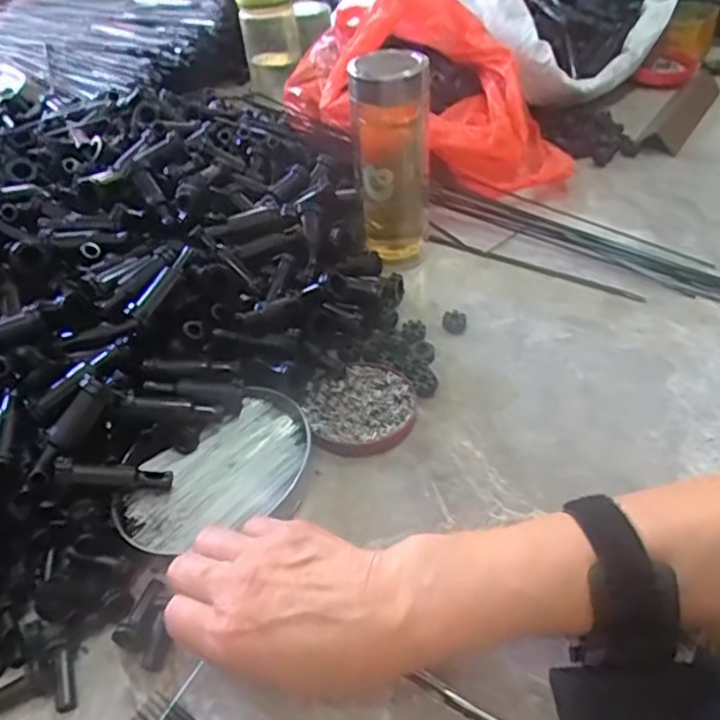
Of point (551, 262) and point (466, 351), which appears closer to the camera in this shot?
point (466, 351)

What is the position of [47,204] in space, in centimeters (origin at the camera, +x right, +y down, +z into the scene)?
(-24.6, -12.2, 52.4)

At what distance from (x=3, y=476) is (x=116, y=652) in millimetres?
126

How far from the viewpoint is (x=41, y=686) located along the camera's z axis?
337mm

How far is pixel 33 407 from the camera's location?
16.37 inches

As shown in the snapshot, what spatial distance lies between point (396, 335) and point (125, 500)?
0.234 metres

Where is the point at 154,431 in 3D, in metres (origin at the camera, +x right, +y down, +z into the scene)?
(-0.133, 0.047, 0.433)

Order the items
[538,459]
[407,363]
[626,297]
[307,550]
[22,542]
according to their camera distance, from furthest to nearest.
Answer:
[626,297] → [407,363] → [538,459] → [22,542] → [307,550]

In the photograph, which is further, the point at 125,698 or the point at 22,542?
the point at 22,542

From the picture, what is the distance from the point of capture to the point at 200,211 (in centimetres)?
52.9

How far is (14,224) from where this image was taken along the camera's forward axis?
0.513 metres

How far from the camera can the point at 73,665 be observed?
352 millimetres

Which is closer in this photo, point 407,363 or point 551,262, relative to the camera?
point 407,363

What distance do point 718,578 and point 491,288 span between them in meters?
0.337

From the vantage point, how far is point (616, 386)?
485 millimetres

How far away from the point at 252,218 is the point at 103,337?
151 mm

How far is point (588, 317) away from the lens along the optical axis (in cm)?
54.4

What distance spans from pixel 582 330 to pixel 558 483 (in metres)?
0.159

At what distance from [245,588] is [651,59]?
867 millimetres

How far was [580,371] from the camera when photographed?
50.3cm

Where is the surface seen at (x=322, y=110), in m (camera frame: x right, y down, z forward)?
(-0.040, -0.263, 0.704)

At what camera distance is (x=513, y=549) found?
12.00 inches

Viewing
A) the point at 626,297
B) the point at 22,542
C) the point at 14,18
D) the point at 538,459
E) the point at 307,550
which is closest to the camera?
the point at 307,550
